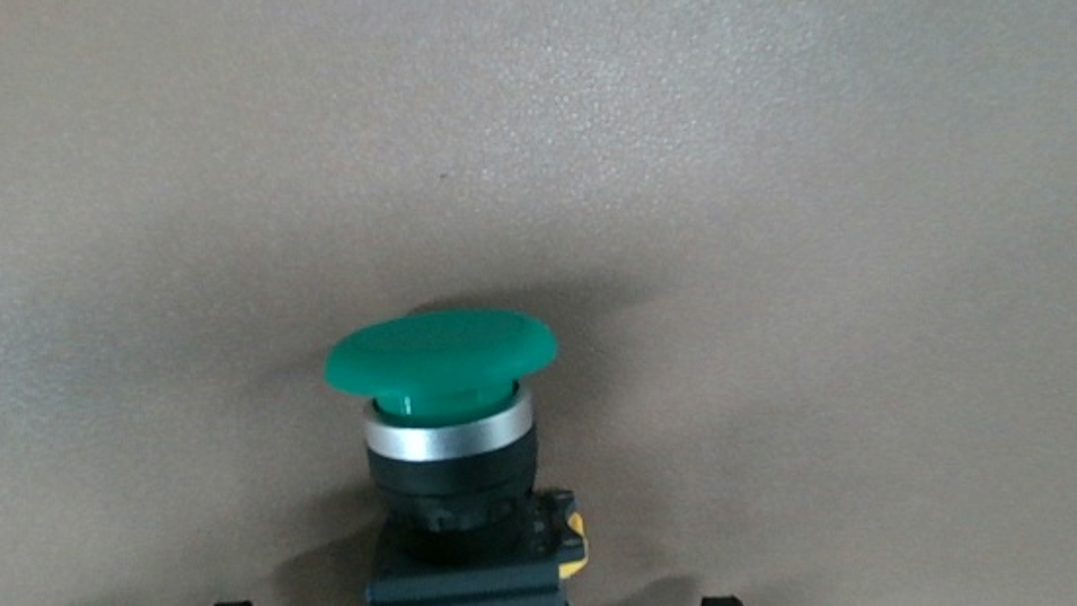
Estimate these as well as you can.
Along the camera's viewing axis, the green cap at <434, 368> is 0.132 metres out.
